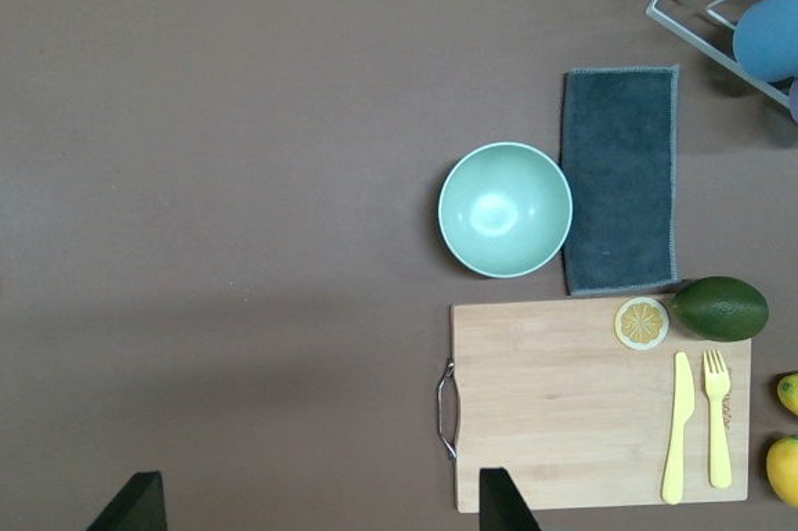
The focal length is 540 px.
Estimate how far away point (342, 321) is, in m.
0.59
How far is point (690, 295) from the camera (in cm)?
53.7
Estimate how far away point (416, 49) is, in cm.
56.4
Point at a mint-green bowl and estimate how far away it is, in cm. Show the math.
Position in the image: (504, 203)
Edge pixels: (505, 143), (505, 277)
Size in the image = 277 − 143 = 134 px
Real size ≈ 13.5 cm
Depth = focal length × real size / size in the image = 540 × 13.5 / 134 = 54.4 cm
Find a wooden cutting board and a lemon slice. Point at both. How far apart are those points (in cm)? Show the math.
Wooden cutting board: pixel (566, 408), depth ≈ 58.9 cm
Lemon slice: pixel (642, 318), depth ≈ 57.7 cm
Difference in the image plane ≈ 12.7 cm
Depth difference = 58.9 − 57.7 = 1.2 cm
Total distance = √(difference in the image plane² + depth difference²) = √(12.7² + 1.2²) = 12.8 cm
